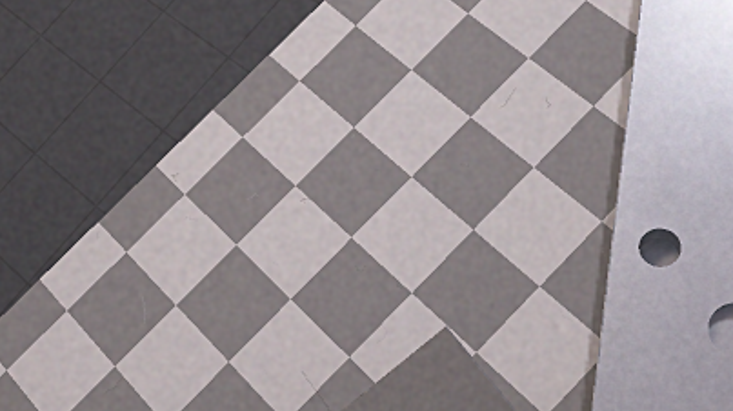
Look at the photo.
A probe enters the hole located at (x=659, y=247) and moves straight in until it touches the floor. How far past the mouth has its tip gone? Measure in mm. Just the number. 8
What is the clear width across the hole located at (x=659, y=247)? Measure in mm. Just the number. 11
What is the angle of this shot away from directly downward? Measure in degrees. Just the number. 25
